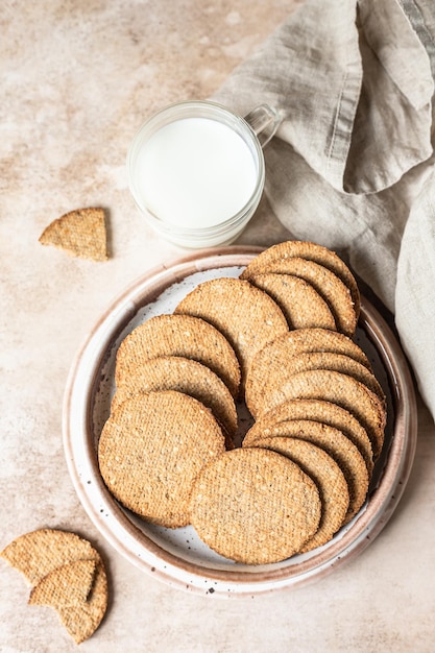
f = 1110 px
[request] How long would a straight line from the glass mug handle @ (263, 122) to the ceramic plate @ (182, 541) be?
[reply] 25.7 centimeters
[request] How far away from the viewer does the broken cracker piece @ (79, 234) sit?
[reply] 70.9 centimeters
[request] I'd like the distance from the camera to the point at (17, 25).
[reply] 73.8 centimeters
[request] How far back from the lens is the whole grain cracker @ (158, 453)?
[reply] 63.5 centimeters
[request] 100 centimeters — is the point at (155, 190) closer than that to the camera?
[reply] yes
[request] Less than 110 centimeters from the camera: is that where the glass mug handle is?
[reply] yes
